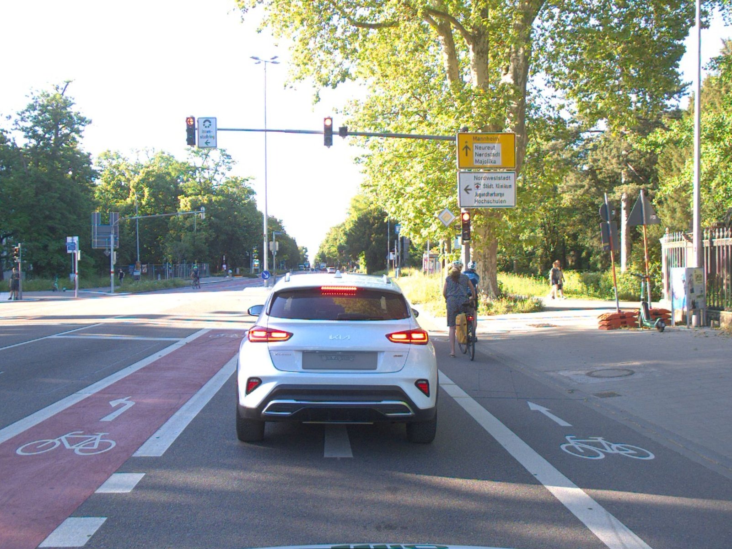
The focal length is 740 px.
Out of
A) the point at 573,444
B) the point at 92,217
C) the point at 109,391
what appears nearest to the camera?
the point at 573,444

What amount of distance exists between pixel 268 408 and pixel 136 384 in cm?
437

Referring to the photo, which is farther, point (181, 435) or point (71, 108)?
point (71, 108)

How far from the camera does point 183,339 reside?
16088 mm

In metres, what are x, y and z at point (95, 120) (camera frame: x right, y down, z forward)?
(-24.05, -13.06, 65.15)

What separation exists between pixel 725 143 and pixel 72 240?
5375cm

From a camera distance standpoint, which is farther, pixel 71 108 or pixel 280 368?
pixel 71 108

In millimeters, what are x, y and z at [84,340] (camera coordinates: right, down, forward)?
(-5992, 1332, 15624)

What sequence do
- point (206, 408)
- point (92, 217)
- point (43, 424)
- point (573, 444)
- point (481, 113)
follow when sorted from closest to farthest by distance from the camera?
point (573, 444) < point (43, 424) < point (206, 408) < point (481, 113) < point (92, 217)

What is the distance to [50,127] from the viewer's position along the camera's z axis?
61764mm

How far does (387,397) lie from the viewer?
19.9ft

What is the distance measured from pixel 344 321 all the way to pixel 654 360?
742cm

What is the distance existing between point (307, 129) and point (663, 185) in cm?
1028

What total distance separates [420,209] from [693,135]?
8.80 meters

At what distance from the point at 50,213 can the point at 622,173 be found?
54.0 m

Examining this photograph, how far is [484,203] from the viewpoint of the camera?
882 inches

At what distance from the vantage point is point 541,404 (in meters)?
8.85

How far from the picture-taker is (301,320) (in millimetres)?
6156

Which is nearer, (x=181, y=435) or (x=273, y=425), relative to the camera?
(x=273, y=425)

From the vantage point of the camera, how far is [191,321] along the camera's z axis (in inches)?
835

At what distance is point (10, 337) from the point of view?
16.4 metres

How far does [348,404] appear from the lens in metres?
6.02

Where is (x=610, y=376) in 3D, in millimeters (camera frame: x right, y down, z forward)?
(3572, 1422, 10900)
